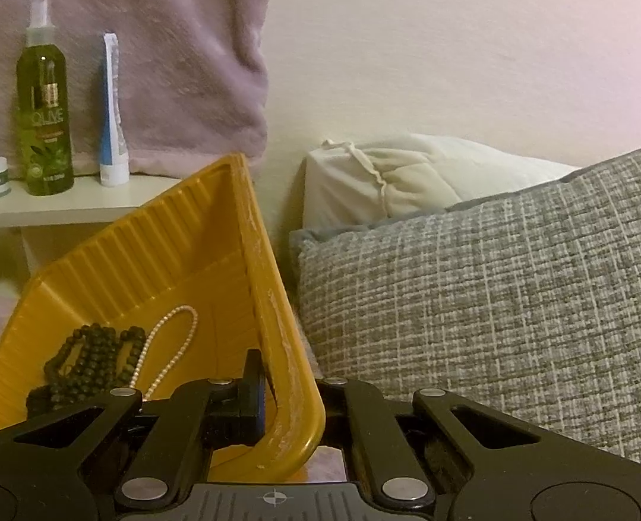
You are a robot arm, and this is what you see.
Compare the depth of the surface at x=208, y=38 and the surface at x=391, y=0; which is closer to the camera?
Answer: the surface at x=208, y=38
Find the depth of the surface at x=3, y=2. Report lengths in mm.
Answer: 275 millimetres
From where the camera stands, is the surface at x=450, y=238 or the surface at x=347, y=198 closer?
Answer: the surface at x=450, y=238
